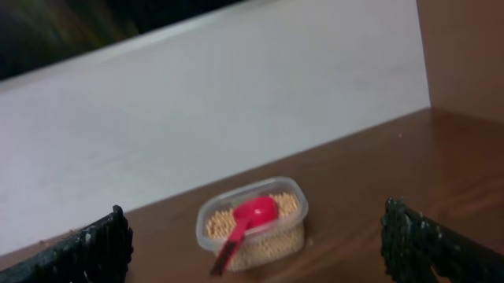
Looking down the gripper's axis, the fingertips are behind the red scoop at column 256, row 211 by 209 mm.
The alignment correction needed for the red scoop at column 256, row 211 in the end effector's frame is 8 mm to the right and 166 mm down.
